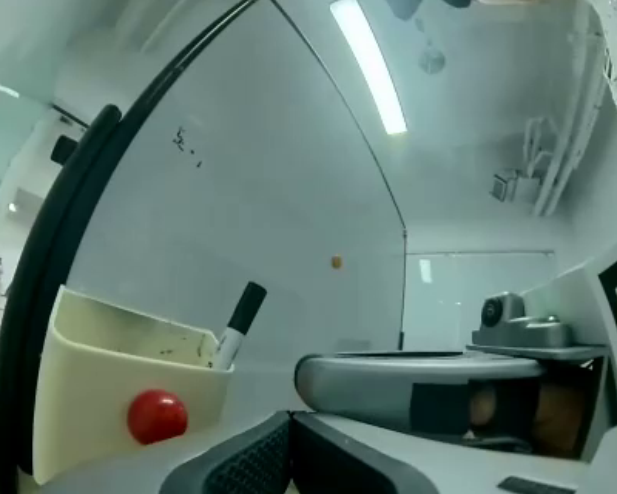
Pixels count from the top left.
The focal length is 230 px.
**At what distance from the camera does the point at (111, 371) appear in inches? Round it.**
about 3 inches

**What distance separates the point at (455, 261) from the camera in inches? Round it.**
about 92 inches

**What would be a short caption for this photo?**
Marker holder on a whiteboard

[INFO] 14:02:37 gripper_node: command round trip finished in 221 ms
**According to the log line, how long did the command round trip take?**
221 ms

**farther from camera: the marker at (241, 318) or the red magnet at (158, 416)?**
the marker

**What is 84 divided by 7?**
84 divided by 7 is 12.

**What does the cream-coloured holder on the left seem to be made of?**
It seems to be made of plastic.

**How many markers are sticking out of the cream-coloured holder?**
There is one marker in it.

